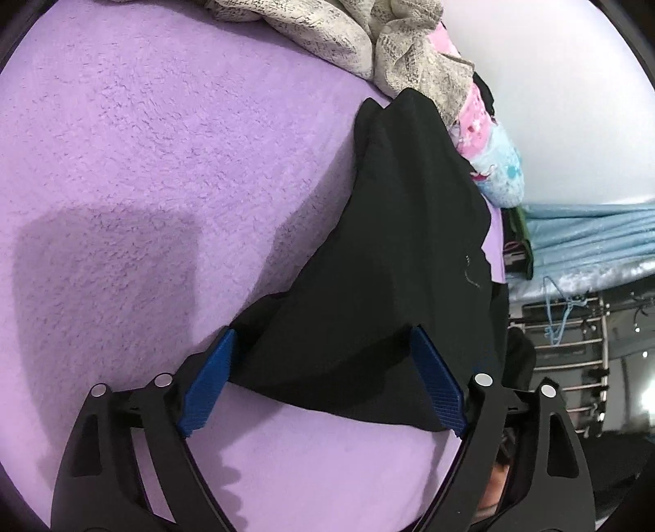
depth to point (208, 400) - 0.075 m
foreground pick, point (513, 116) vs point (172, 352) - point (172, 352)
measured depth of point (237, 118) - 0.124 m
